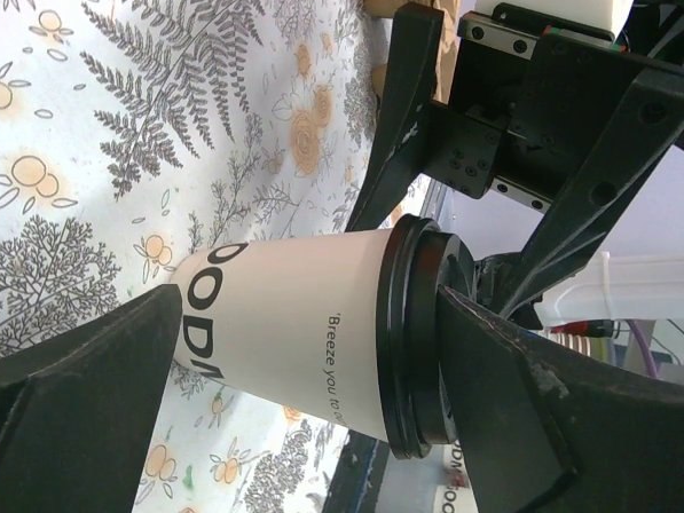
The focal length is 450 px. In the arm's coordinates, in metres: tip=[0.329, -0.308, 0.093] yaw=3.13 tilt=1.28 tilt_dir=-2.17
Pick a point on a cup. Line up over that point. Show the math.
Cup: at (315, 324)
Going straight down, the gripper lands at: (304, 296)
Error right in the image ≈ 0.006 m
Error up in the image ≈ -0.010 m
Image right, in the arm's axes = (cos(yaw), sin(yaw)) = (cos(3.13), sin(3.13)) = (-1.000, 0.012)
Image up, in the arm's axes = (-sin(yaw), cos(yaw)) = (-0.012, -1.000)
Move = error right × image right + error up × image up = 0.006 × (-1.000, 0.012) + (-0.010) × (-0.012, -1.000) = (-0.006, 0.010) m
Target = tip + move = (0.329, -0.308) + (-0.006, 0.010) = (0.323, -0.298) m
Length of the move = √((-0.006)² + 0.010²) = 0.012 m
Lined up to begin with (within 0.02 m)? 0.012 < 0.02, so yes
